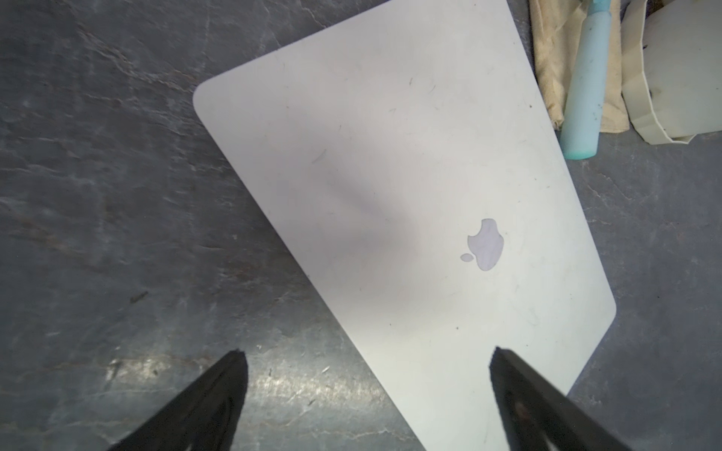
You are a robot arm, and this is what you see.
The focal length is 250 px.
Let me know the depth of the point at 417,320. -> approx. 6.1 inches
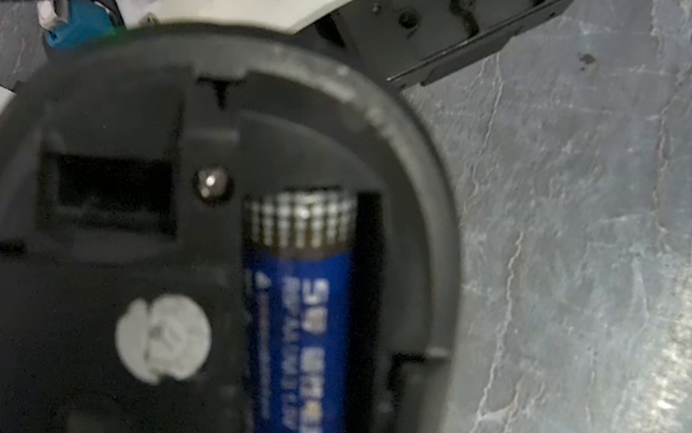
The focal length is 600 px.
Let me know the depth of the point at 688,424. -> approx. 9.8 inches
